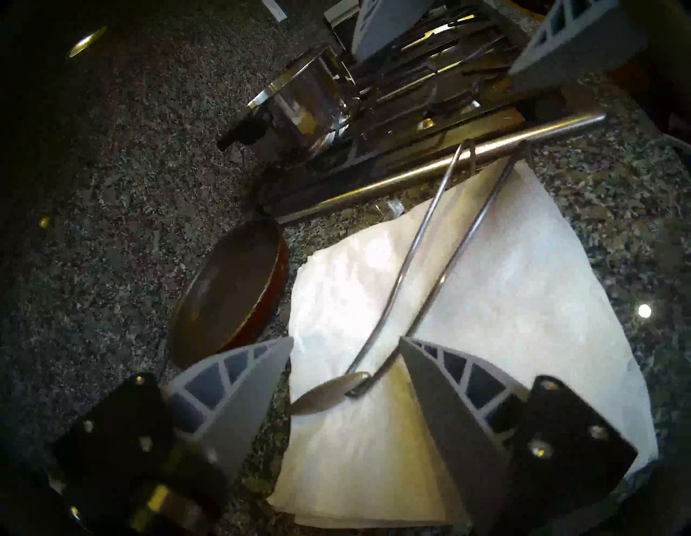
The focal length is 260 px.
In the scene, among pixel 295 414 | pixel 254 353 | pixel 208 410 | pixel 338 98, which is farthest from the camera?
pixel 338 98

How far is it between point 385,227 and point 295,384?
0.119 meters

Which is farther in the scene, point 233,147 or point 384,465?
point 233,147

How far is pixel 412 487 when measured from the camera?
94 millimetres

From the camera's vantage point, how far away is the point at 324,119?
0.345 m

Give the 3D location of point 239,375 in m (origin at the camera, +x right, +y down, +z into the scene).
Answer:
(-0.037, 0.037, 0.088)

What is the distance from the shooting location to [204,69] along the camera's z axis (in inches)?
18.88

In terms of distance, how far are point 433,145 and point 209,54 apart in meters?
0.572

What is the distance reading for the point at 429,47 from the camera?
0.438 metres

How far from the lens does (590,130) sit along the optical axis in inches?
7.09

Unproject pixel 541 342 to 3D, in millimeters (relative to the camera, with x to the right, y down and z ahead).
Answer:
(79, 29, 96)

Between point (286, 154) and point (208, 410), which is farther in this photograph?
point (286, 154)

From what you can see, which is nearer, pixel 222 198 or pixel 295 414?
pixel 295 414

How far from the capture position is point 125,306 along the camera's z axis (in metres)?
0.338

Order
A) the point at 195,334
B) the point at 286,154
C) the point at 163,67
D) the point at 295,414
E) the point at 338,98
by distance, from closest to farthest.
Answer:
the point at 295,414 → the point at 195,334 → the point at 338,98 → the point at 286,154 → the point at 163,67

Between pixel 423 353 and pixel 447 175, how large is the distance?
0.117 meters

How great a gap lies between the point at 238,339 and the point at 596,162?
0.343 meters

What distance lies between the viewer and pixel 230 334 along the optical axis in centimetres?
29.6

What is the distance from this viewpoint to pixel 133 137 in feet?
1.193

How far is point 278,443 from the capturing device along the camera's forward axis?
7.65 inches

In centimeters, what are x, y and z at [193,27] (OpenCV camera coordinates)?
(-33.6, -53.5, 45.3)

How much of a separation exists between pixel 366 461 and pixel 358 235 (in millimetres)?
140

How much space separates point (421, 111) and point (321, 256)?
24.1 cm
